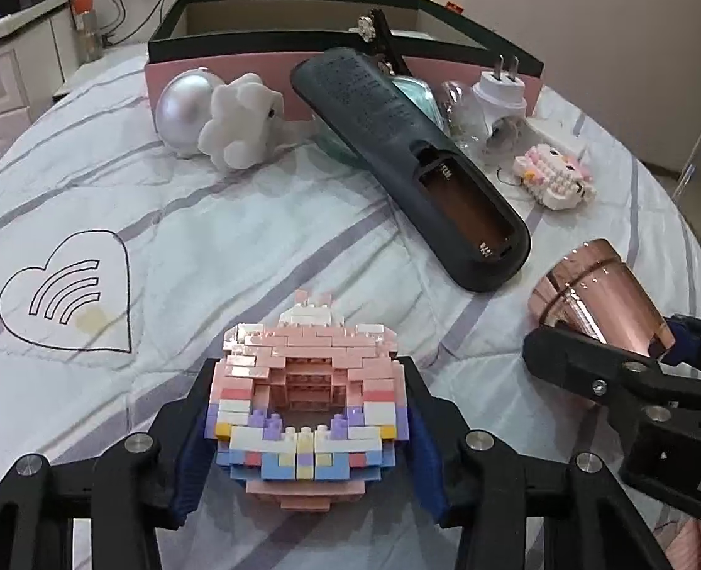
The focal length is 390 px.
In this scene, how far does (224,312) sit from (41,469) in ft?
0.277

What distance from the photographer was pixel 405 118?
0.573ft

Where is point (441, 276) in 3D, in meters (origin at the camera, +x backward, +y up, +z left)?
(-0.160, 0.003, -0.038)

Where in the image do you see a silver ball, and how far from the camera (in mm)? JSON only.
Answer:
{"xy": [185, 106], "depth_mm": 170}

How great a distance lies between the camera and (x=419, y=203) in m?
0.164

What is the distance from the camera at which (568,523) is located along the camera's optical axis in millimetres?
59

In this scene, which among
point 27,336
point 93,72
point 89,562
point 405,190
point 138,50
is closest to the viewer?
point 89,562

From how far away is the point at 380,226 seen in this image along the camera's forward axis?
0.173 m

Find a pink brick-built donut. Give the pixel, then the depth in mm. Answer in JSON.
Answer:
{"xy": [308, 408], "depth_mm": 112}

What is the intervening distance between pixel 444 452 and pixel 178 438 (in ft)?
0.195

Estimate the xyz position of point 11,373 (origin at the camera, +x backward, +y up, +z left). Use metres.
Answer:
(-0.098, -0.035, 0.122)

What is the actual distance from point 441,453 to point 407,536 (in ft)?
0.125

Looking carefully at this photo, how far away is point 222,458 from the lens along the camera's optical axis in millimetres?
82

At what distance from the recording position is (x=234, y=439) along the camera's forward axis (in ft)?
0.272

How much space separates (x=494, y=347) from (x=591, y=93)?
2.221m

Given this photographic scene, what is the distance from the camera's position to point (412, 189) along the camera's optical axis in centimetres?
16.4

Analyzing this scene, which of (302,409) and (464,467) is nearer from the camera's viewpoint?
(464,467)

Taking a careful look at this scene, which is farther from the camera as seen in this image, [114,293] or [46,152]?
[46,152]

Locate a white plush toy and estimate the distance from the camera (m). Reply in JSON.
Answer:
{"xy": [239, 125], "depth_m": 0.166}

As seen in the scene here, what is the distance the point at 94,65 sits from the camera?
0.945m
